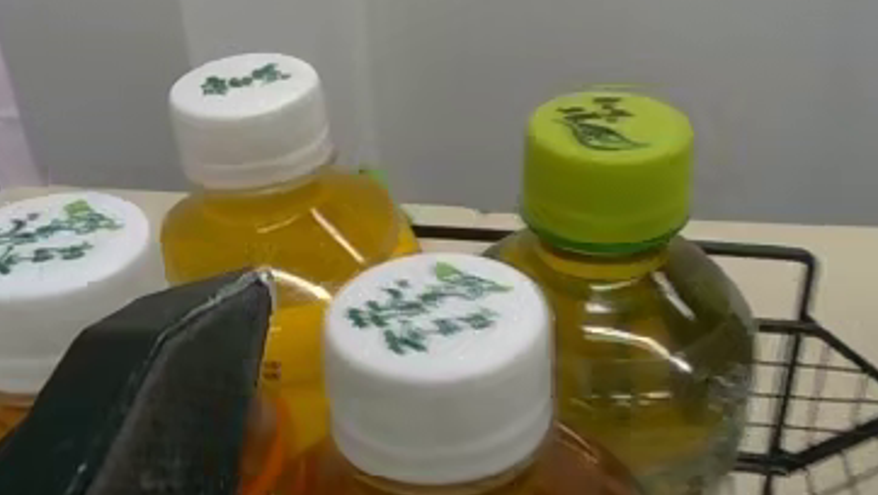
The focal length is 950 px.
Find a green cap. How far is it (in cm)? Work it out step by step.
Location: (607, 154)
Opposite edges: (524, 164), (689, 175)
Size in pixels = sqrt((689 - 524)^2 + (175 - 164)^2) = 165 px
Real size ≈ 2.9 cm
Distance = focal length * real size / size in pixels = 950 * 2.9 / 165 = 16.7 cm
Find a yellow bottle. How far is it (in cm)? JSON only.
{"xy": [275, 205], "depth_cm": 18.8}
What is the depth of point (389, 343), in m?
0.117
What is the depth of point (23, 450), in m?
0.064
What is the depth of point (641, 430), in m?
0.175
